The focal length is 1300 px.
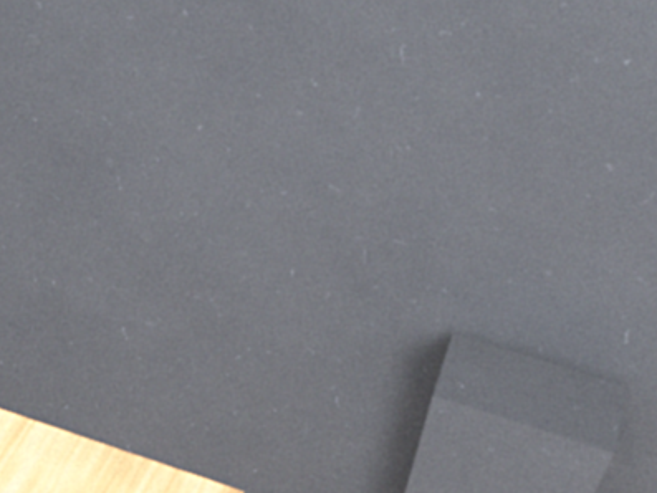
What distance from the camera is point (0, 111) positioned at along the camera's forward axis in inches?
15.58

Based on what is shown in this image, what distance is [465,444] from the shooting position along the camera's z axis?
401 millimetres

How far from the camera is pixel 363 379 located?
44.0cm

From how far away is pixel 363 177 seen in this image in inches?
14.51

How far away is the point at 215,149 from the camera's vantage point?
37.9cm

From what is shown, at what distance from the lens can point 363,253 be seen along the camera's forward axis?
0.392 m

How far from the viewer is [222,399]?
1.561ft
